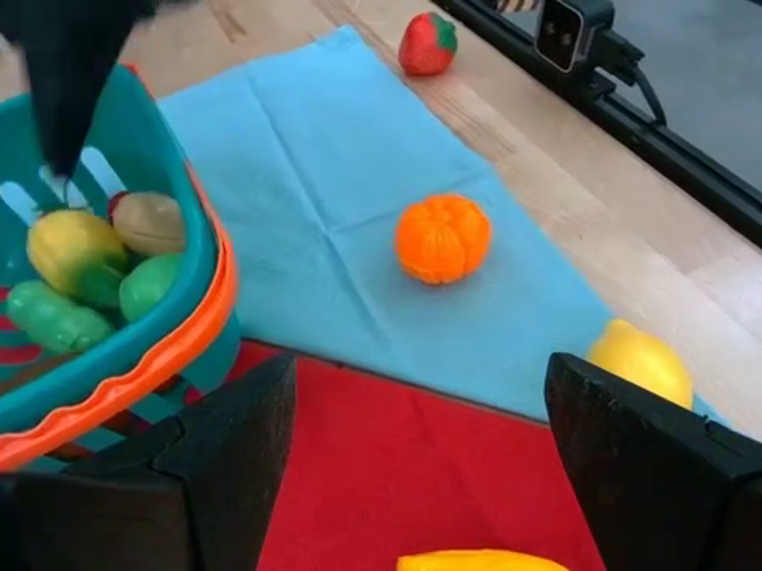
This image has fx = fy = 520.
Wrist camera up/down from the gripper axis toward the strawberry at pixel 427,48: Up
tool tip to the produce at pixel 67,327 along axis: 15.6cm
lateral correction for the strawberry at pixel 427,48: Right
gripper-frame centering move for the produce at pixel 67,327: 17.9cm left, 5.7cm down
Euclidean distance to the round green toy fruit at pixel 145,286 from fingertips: 19.9cm
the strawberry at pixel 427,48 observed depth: 39.1cm
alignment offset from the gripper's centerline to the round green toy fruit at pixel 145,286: 12.9cm left, 3.1cm down
